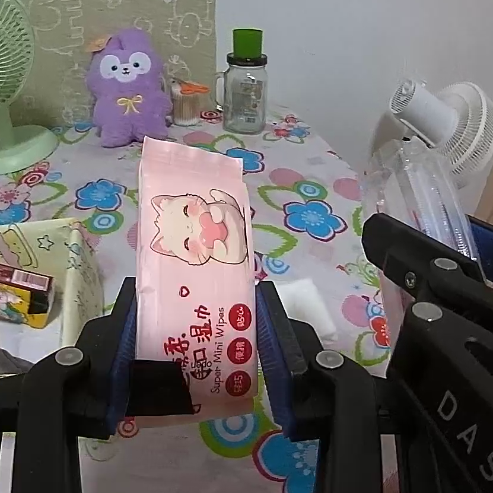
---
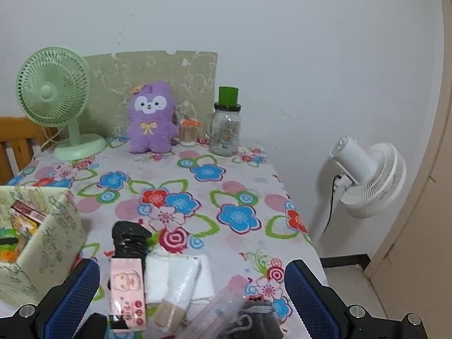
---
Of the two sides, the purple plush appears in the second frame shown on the left.
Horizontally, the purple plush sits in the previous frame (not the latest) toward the left.
